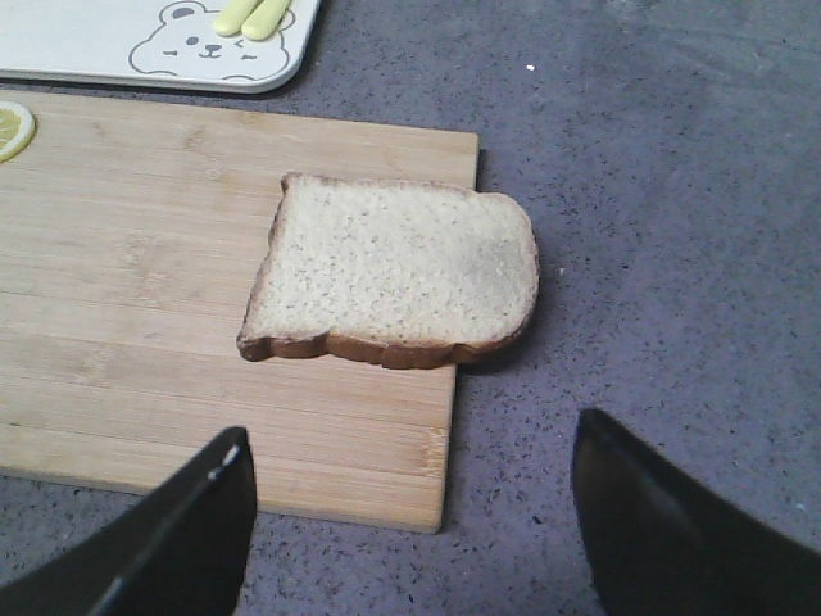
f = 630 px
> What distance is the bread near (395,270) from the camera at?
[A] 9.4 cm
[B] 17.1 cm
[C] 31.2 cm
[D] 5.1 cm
C
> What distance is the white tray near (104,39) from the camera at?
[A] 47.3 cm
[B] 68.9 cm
A
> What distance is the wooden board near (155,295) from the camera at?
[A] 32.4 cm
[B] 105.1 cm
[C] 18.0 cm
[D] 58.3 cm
A
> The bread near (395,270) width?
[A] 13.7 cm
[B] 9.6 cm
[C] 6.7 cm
A
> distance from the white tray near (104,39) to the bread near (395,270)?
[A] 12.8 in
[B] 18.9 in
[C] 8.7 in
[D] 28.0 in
A
